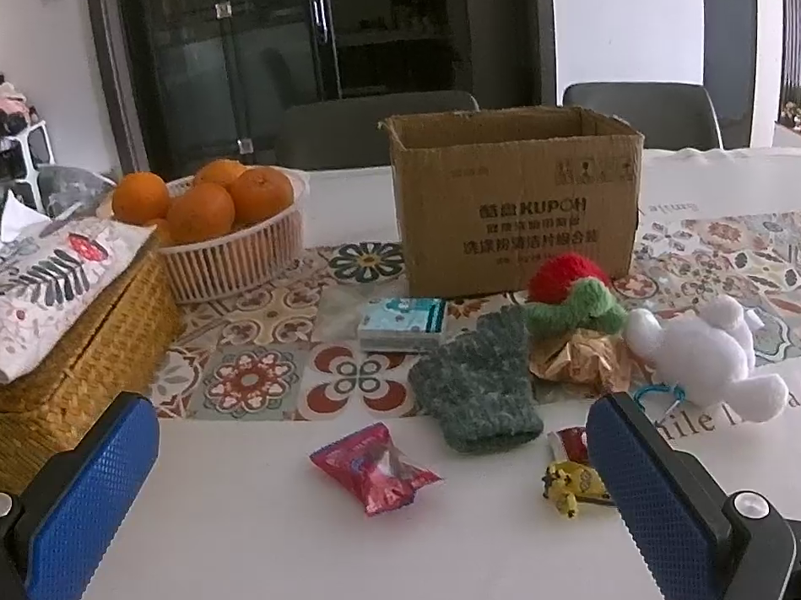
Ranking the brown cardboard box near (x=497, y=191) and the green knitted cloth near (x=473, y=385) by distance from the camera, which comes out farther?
the brown cardboard box
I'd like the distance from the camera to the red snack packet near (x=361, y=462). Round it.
30 cm
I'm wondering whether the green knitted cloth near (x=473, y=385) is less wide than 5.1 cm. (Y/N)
N
